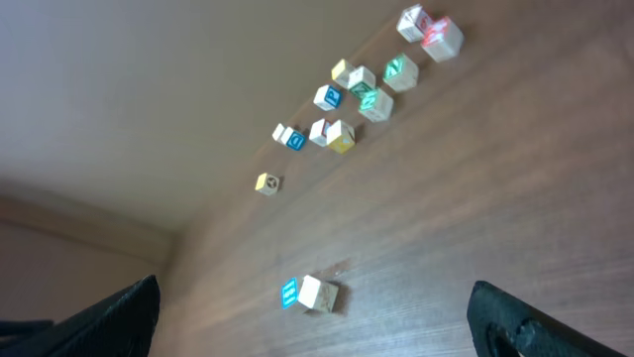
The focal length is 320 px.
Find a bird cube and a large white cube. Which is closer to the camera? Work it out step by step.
Bird cube: at (443, 40), depth: about 36.0 cm
Large white cube: at (377, 102), depth: about 41.4 cm
Compare the depths: 36.0 < 41.4
Closer to the camera: bird cube
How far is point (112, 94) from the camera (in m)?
0.654
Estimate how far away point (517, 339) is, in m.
0.073
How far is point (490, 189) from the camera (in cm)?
27.1
